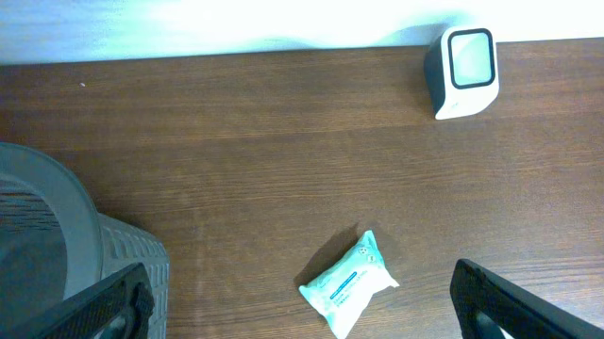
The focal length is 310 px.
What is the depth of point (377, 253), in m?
0.428
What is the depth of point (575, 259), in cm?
47.8
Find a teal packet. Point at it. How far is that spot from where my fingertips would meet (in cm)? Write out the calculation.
Where the fingertips would meet: pixel (300, 278), depth ≈ 9.5 cm
Teal packet: pixel (338, 293), depth ≈ 41.6 cm
Ahead = object depth − fingertip depth = 41.6 − 9.5 = 32.1 cm
Right of the fingertips ≈ 4.8 cm
Down from the fingertips ≈ 13.4 cm
Total distance = √(ahead² + right² + down²) = √(32.1² + 4.8² + 13.4²) = 35.1 cm
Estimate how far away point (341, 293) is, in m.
0.415
